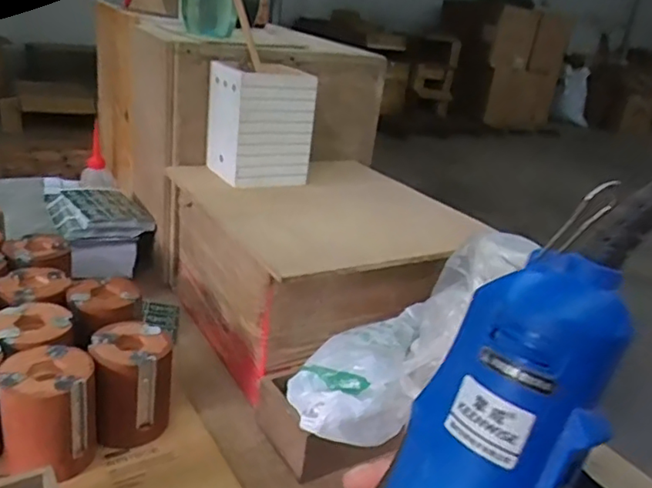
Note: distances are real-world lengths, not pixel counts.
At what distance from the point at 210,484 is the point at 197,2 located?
2.033 feet

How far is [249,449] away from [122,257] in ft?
1.355

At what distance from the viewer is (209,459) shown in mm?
588

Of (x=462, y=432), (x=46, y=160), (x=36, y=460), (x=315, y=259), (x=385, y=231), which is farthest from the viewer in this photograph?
(x=46, y=160)

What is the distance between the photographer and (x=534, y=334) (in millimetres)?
159

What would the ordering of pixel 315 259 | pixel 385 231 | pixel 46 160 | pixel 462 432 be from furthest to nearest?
1. pixel 46 160
2. pixel 385 231
3. pixel 315 259
4. pixel 462 432

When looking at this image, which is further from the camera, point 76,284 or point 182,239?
point 182,239

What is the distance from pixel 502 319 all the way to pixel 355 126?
0.811 meters

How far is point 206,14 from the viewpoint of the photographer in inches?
32.72

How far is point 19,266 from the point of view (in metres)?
0.716

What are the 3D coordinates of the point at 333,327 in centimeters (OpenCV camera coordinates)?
(0.8, 9.6, 67.9)

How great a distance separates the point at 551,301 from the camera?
6.38 inches

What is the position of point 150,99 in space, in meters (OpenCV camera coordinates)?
(-0.262, -0.216, 0.887)

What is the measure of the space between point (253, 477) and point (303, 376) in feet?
0.365

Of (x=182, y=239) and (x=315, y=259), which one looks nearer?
(x=315, y=259)

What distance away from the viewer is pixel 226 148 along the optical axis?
0.792 m

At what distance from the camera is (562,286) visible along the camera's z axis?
16.3cm

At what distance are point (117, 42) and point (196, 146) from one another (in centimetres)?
32.1

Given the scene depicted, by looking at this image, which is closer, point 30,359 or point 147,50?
point 30,359

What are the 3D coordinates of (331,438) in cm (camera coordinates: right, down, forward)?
(0.5, 17.6, 53.8)

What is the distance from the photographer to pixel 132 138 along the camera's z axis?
3.244 feet

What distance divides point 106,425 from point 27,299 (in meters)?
0.168

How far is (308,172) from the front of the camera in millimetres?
845
